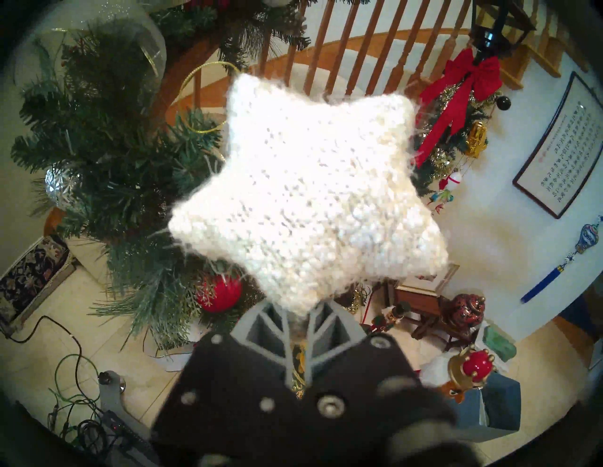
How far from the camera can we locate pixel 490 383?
1.077 meters

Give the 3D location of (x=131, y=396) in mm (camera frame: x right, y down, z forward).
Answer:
(-782, 779, 879)

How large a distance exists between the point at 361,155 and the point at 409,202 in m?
0.026

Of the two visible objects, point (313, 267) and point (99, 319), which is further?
point (99, 319)

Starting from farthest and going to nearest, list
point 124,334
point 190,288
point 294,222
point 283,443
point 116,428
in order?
point 124,334 → point 116,428 → point 190,288 → point 294,222 → point 283,443

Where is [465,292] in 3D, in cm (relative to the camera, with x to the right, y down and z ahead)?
(109.0, 39.9, 136.4)

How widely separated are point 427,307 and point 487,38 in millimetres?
1339

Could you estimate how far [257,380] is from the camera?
0.057 meters

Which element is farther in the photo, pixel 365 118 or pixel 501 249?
pixel 501 249

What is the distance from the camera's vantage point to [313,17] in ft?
1.884

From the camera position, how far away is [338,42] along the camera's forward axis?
0.654m

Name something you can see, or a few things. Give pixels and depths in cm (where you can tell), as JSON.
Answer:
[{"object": "garland", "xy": [107, 156]}, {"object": "star", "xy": [309, 202], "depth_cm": 7.4}]

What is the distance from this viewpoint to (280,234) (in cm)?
7.6

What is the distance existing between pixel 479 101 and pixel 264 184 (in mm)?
914

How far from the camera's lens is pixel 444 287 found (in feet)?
4.633

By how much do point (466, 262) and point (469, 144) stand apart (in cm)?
85.3

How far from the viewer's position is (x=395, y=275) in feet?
0.306

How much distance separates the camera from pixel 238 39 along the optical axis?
1.181ft
